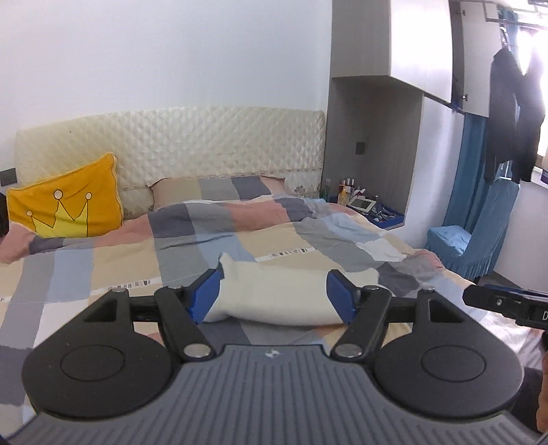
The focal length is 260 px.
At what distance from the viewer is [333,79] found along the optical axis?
147.6 centimetres

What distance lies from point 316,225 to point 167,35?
128.2 cm

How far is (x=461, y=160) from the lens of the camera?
173.0 cm

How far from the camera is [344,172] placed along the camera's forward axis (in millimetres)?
1772

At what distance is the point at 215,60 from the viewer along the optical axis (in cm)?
122.4

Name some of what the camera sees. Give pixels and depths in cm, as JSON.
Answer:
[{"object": "blue-covered chair", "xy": [480, 233], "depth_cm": 118.3}, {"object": "cream garment", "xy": [274, 301], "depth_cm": 60.6}, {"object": "yellow crown pillow", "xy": [69, 205], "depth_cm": 90.3}, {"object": "quilted cream headboard", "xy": [205, 144], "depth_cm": 127.9}, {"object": "patchwork quilt", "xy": [102, 267], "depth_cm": 75.0}, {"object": "wall niche", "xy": [394, 148], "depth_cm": 156.0}]

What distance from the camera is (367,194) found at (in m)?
1.794

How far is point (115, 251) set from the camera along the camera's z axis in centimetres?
83.5

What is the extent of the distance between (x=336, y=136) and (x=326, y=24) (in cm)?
81.9

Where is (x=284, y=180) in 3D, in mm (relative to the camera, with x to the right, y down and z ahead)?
(56, -211, 1523)

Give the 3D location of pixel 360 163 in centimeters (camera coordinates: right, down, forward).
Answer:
(63.4, -39.0, 182.3)

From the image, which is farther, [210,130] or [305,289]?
[210,130]

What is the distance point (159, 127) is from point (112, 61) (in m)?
0.495

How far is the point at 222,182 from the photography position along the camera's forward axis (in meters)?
1.298

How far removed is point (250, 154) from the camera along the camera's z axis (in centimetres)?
139.5

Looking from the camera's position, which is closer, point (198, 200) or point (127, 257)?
point (127, 257)

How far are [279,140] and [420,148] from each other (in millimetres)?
901
